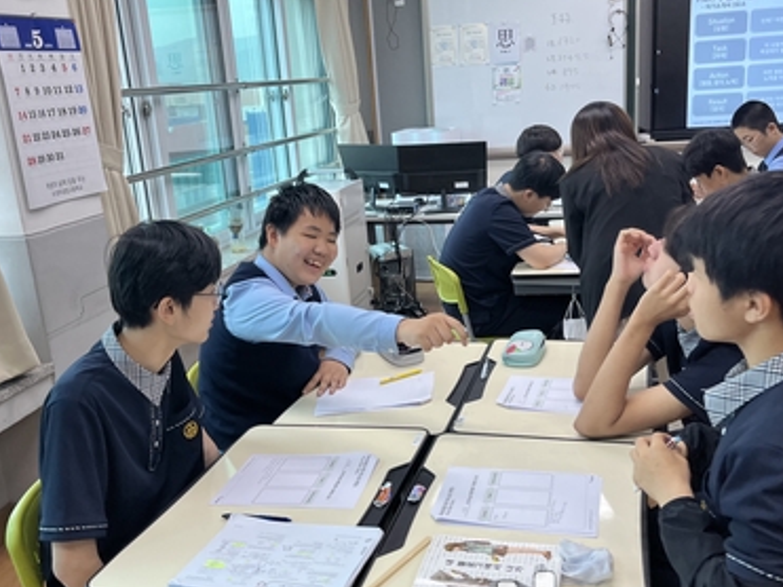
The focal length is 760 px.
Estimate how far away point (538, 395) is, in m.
1.80
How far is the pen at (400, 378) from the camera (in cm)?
201.6
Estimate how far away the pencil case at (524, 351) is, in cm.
202.1
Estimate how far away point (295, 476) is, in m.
1.47
